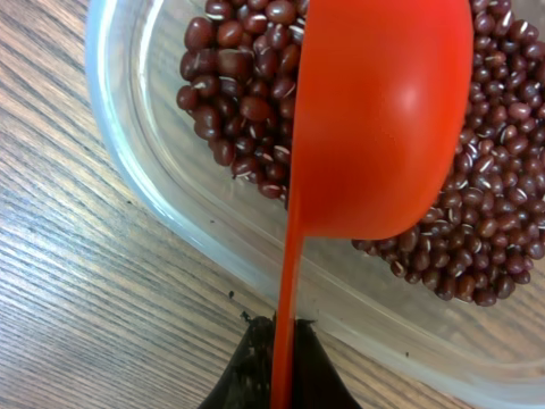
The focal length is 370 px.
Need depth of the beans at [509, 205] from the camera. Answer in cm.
Roughly 12.2 cm from the viewpoint.
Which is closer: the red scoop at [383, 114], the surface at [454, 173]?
The red scoop at [383, 114] is closest.
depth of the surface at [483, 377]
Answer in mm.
Maybe 176 mm.
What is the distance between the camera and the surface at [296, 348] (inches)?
Close to 2.9 in.
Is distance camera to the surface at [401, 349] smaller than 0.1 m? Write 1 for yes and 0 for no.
0
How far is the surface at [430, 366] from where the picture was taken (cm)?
Roughly 17.4 cm.
